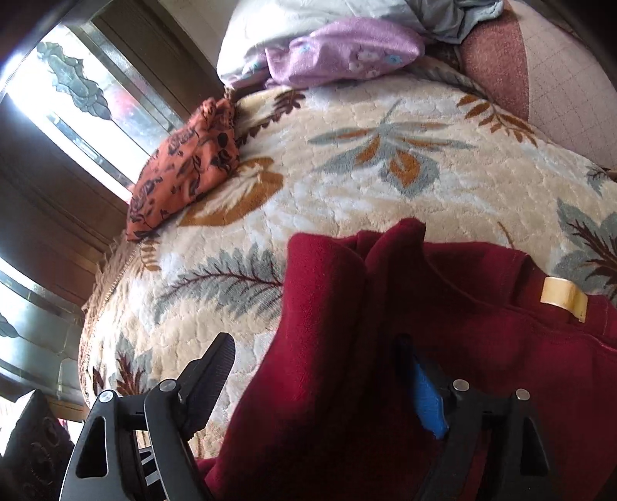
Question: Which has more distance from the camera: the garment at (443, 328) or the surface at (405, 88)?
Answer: surface at (405, 88)

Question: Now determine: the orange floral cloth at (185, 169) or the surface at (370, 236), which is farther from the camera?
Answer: orange floral cloth at (185, 169)

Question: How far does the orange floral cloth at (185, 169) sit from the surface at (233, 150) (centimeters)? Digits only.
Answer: 7.4

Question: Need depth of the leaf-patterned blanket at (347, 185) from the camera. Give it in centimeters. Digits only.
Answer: 20.3

